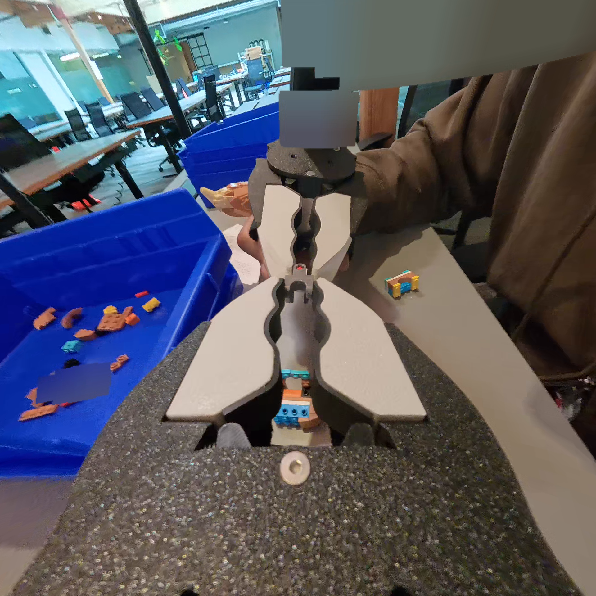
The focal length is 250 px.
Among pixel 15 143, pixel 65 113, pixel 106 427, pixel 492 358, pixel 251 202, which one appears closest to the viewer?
pixel 106 427

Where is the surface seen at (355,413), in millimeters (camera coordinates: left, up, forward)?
(-15, -30, 65)

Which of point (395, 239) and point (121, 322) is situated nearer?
point (121, 322)

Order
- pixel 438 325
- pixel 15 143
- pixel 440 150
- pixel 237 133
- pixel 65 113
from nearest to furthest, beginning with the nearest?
1. pixel 438 325
2. pixel 440 150
3. pixel 237 133
4. pixel 15 143
5. pixel 65 113

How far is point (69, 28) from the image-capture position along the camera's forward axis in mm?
4665

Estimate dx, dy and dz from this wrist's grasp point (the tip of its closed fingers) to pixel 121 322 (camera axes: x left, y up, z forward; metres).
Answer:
(0.193, -0.036, 0.131)

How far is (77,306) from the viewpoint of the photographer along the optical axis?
0.331 m

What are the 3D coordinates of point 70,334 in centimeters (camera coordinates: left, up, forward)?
(26.7, -4.3, 29.4)

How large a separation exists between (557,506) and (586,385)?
0.094 m

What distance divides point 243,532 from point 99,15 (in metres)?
8.178

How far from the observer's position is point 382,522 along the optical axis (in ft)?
0.140

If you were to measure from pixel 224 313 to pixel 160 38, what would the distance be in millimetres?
7603

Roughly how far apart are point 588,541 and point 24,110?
801.9 centimetres

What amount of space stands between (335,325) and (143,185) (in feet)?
15.425

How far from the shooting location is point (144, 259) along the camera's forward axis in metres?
0.279

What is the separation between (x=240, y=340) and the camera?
0.086 meters

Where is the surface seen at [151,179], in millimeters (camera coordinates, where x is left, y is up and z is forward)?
(2271, 1836, 3888)

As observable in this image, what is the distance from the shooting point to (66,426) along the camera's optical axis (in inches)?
8.02

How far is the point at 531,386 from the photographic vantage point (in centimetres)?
20.4

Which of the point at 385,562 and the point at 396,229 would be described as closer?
the point at 385,562

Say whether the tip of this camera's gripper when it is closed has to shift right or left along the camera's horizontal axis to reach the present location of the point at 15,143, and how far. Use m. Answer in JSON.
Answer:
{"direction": "left", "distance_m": 2.462}

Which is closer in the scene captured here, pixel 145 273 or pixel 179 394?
pixel 179 394

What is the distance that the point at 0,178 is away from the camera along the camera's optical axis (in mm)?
498

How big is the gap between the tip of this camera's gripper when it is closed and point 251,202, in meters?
0.075

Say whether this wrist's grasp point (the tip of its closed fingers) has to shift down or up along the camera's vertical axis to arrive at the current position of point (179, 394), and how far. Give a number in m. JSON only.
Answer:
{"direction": "down", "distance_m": 0.036}

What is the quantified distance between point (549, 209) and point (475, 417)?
0.251 metres

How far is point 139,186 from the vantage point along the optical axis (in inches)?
150.37
